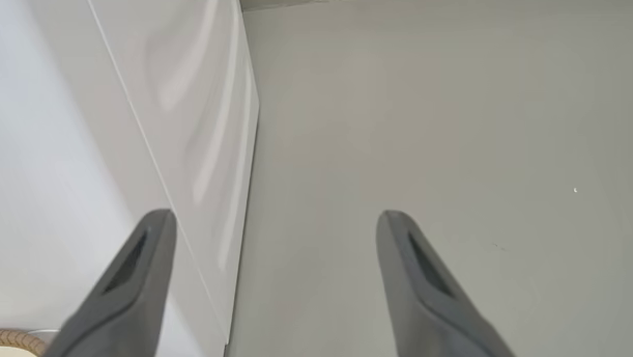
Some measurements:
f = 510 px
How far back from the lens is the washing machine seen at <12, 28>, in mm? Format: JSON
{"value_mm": 185}

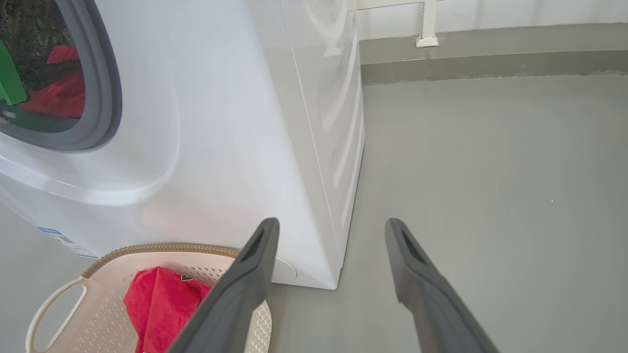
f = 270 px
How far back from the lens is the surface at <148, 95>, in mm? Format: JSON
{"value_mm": 230}

